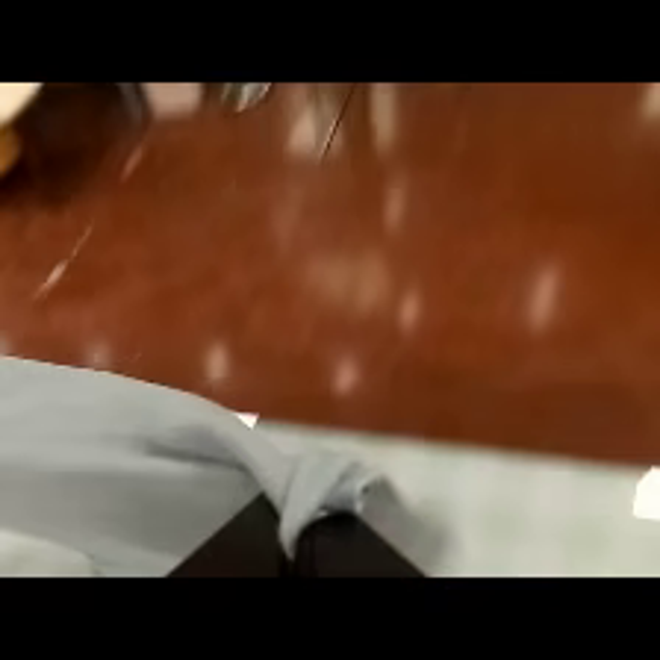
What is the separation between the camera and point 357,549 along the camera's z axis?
0.144 meters

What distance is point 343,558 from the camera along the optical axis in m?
0.140

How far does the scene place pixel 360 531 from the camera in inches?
5.97

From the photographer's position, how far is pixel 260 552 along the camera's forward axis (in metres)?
0.143

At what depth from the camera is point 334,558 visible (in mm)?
141

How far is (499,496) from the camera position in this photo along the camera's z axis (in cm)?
66.5

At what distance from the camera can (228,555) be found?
141mm

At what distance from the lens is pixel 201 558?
139 mm
